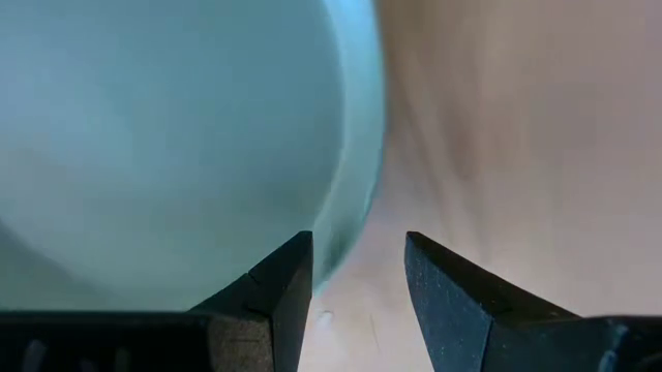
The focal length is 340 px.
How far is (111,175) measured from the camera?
123 millimetres

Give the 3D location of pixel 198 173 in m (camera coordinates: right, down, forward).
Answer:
(-0.048, -0.006, 0.120)

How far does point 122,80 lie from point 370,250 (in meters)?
0.105

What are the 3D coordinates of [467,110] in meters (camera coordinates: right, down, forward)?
(0.043, -0.025, 0.107)

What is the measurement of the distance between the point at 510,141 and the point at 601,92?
29 millimetres

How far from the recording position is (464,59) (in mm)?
101

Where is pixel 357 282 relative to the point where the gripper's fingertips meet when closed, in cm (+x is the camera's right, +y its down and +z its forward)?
(0.0, 1.9, 2.5)

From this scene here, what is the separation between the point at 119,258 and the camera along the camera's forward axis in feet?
0.451

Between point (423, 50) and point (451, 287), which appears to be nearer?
point (451, 287)

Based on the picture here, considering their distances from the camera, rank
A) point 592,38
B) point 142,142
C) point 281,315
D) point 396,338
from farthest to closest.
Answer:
point 396,338 > point 142,142 > point 592,38 > point 281,315

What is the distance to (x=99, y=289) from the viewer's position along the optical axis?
143 millimetres

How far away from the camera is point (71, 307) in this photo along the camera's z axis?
0.141m

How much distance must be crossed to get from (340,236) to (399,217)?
0.074 ft

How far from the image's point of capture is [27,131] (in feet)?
0.390

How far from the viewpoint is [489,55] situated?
0.100 metres

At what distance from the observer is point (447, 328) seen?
0.252 feet

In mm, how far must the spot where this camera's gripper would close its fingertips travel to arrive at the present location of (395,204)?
21

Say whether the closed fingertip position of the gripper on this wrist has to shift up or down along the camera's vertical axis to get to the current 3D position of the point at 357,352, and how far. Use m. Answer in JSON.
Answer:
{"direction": "down", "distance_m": 0.054}

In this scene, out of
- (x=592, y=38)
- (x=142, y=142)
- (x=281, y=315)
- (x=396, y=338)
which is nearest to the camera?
(x=281, y=315)

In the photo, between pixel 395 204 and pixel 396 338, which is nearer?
pixel 395 204

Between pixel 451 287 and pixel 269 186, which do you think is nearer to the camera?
pixel 451 287

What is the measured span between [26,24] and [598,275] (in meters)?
0.216

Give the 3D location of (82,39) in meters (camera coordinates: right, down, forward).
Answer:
(-0.080, -0.047, 0.105)

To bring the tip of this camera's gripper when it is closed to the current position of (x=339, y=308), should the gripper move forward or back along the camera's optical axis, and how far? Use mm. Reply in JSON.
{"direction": "forward", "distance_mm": 31}

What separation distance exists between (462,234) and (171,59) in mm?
116

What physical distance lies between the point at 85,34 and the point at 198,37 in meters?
0.037

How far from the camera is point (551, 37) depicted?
9.7cm
